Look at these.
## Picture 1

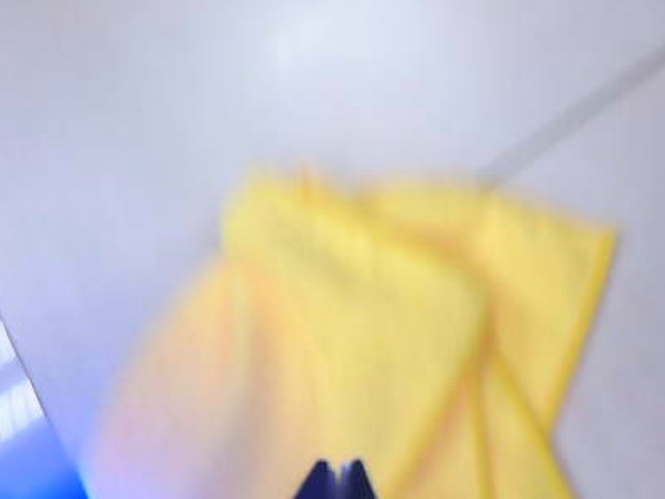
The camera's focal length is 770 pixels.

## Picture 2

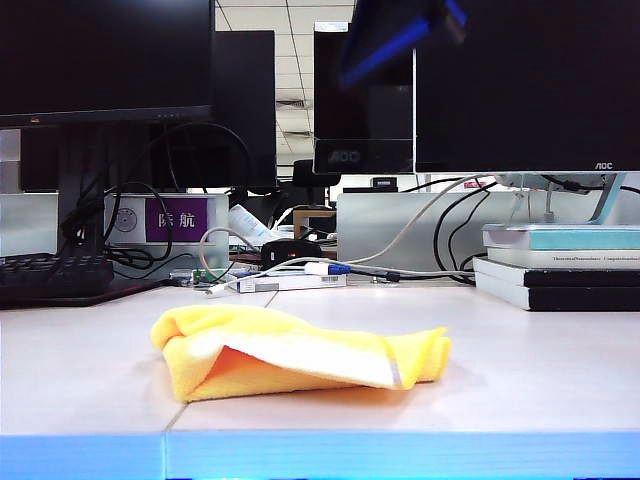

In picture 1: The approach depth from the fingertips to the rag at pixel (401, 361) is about 151 millimetres.
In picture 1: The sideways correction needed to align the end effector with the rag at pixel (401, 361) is 3 millimetres right.
